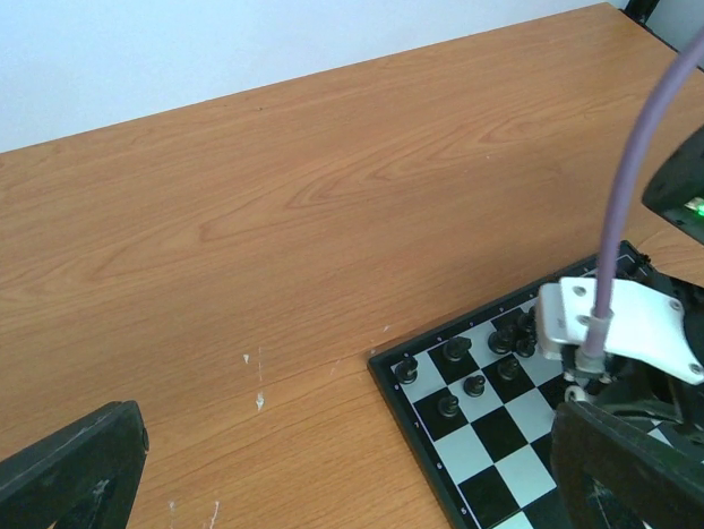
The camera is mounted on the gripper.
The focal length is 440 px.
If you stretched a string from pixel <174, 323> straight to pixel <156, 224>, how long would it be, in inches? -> About 4.5 in.
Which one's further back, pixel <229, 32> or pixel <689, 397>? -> Pixel <229, 32>.
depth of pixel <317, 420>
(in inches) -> About 13.5 in.
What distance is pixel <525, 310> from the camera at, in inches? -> About 15.1 in.
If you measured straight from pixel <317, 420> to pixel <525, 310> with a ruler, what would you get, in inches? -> About 7.8 in.
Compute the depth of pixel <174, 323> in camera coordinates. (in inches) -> About 15.1 in.
